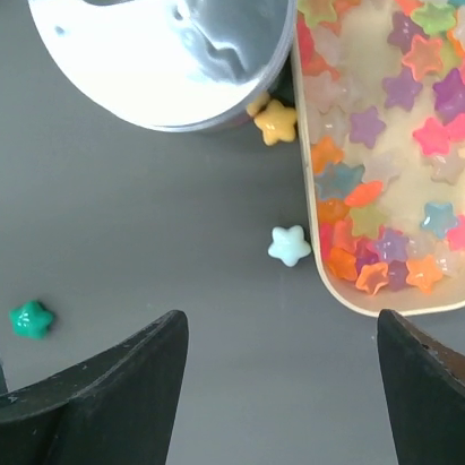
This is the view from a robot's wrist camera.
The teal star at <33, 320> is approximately 1 inch in width.
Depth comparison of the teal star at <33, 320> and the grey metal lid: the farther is the teal star.
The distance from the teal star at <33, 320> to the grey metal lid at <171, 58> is 8 inches.
